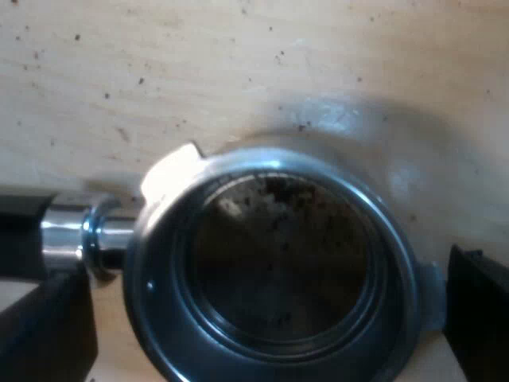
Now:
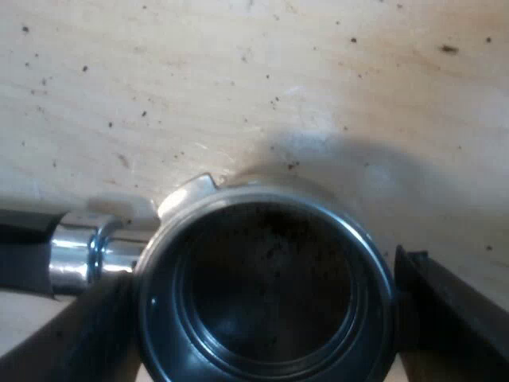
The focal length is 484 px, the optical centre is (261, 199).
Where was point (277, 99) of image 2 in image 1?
[282, 53]
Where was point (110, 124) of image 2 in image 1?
[107, 95]
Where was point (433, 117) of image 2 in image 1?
[458, 59]
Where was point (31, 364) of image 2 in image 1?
on the gripper
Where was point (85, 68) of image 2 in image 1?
[78, 37]
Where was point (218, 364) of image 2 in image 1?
[228, 346]
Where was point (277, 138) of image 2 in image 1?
[285, 96]
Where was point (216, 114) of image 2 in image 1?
[218, 76]
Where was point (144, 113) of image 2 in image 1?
[141, 80]
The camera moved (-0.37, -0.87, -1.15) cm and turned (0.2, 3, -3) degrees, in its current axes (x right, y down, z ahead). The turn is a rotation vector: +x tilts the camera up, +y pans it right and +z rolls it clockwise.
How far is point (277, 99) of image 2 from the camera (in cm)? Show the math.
Match in image 1: (282, 53)
Lens distortion: small
With the camera's turn undone = (282, 53) rotated by (-0.2, -3, 3) degrees = (264, 56)
Disparity in y = 56 − 99 = -43 px
Pixels from centre = 56 − 199 = -143 px
Depth = (focal length × move down − pixels from centre × move ahead) / disparity = (484 × (-0.87) − (-143) × (-1.15)) / (-43) = (-421.08 − 164.45) / (-43) = -585.53 / (-43) = 13.6 cm
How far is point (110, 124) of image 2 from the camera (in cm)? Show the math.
Match in image 1: (107, 95)
Lens distortion: small
With the camera's turn undone = (107, 95) rotated by (-0.2, -3, 3) degrees = (84, 86)
Disparity in y = 86 − 124 = -38 px
Pixels from centre = 86 − 199 = -113 px
Depth = (focal length × move down − pixels from centre × move ahead) / disparity = (484 × (-0.87) − (-113) × (-1.15)) / (-38) = (-421.08 − 129.95) / (-38) = -551.03 / (-38) = 14.5 cm
